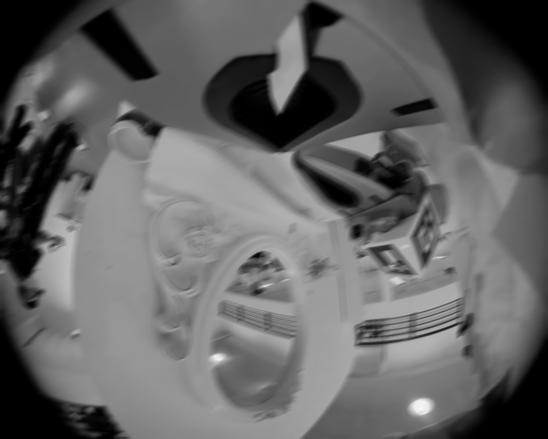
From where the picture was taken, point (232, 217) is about 33.3cm away.
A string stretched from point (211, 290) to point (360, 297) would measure 175.8cm.
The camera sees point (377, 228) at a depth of 12.7cm.
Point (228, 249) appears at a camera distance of 29.2cm.
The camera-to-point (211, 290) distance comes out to 22.0cm.
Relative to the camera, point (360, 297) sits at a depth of 126.0cm.
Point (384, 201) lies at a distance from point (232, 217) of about 31.8cm.
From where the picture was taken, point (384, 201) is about 11.3cm away.
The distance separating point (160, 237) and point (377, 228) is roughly 32.1cm.
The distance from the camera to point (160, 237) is 17.8cm.
